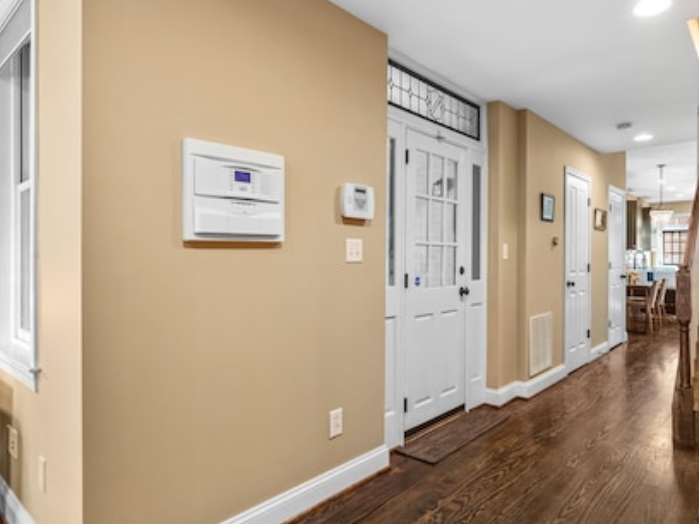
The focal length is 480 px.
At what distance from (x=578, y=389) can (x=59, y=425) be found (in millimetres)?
3883

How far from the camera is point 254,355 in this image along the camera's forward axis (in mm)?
2063

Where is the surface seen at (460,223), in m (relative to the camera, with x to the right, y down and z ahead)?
(0.84, -0.29, 3.57)

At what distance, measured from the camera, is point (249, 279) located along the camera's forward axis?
204cm

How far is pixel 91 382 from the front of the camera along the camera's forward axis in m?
1.64

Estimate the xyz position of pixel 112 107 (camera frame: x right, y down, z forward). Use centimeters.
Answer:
(-78, -51, 168)

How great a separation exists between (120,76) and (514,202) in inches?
121

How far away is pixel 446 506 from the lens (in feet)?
7.46

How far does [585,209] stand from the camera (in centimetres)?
506

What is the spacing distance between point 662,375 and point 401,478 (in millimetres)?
3329

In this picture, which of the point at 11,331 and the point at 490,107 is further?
the point at 490,107

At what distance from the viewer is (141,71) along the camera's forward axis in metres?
1.75

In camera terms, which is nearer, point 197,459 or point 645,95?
point 197,459

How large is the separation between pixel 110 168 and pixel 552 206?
3.76 metres

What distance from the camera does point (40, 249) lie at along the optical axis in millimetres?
1914

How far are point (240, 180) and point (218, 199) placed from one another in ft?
0.41

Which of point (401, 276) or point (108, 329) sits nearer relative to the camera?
point (108, 329)

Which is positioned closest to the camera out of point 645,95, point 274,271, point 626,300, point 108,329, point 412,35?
point 108,329

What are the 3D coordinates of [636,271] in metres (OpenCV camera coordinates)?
(5.09, 0.16, 8.10)

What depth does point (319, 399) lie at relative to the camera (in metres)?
2.33

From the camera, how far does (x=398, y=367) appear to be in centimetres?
303

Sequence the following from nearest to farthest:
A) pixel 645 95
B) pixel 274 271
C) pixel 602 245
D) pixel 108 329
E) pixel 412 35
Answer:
pixel 108 329, pixel 274 271, pixel 412 35, pixel 645 95, pixel 602 245

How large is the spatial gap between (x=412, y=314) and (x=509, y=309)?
1157mm
